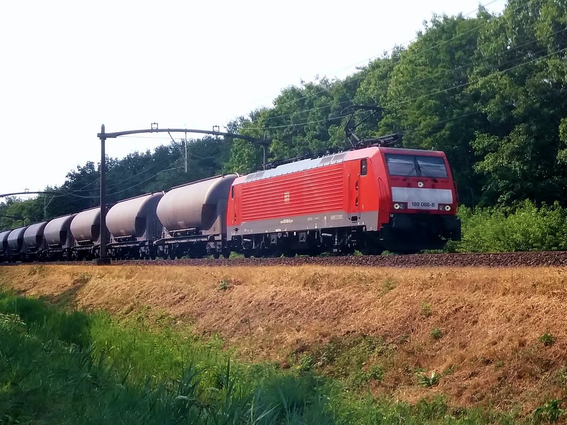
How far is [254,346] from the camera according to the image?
525 inches

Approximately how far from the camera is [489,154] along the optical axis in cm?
3427

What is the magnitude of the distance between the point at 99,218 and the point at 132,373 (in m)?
29.1

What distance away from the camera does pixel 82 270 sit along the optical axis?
87.8ft

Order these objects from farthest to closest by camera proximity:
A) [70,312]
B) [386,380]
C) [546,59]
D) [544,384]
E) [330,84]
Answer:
[330,84] > [546,59] > [70,312] > [386,380] > [544,384]

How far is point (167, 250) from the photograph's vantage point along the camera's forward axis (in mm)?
34178

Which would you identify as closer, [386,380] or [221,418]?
[221,418]

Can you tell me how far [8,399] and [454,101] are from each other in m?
34.8

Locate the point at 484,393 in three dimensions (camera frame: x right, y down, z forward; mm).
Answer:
(2615, 2356, 8895)

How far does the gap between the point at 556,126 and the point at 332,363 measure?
2660 centimetres

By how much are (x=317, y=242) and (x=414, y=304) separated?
35.7 feet

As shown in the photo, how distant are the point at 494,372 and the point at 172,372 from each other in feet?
17.0

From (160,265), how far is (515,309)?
16503mm

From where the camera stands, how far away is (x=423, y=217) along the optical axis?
757 inches

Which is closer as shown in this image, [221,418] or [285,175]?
[221,418]

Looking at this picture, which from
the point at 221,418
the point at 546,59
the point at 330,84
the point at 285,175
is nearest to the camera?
the point at 221,418

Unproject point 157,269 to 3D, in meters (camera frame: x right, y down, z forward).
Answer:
(-4.01, 1.82, 21.73)

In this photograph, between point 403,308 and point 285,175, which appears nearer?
point 403,308

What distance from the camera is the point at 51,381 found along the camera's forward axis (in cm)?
854

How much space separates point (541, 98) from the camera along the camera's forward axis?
3346 cm

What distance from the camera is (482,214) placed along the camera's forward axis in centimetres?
3302

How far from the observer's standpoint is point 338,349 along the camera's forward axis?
11.7 meters

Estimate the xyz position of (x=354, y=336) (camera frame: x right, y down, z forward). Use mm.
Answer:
(1220, 2140, 11768)
